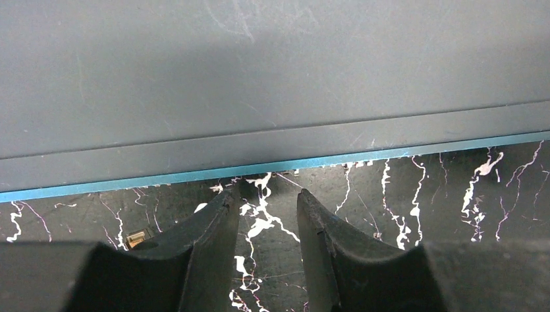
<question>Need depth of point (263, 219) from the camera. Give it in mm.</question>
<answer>194 mm.</answer>
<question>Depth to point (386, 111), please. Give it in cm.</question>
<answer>13.4 cm.</answer>
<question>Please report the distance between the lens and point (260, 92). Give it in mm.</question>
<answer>125 mm.</answer>
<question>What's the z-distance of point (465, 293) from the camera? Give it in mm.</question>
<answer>31 mm.</answer>
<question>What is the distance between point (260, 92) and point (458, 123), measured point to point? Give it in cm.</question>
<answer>9.8 cm.</answer>
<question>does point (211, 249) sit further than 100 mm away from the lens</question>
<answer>No.</answer>
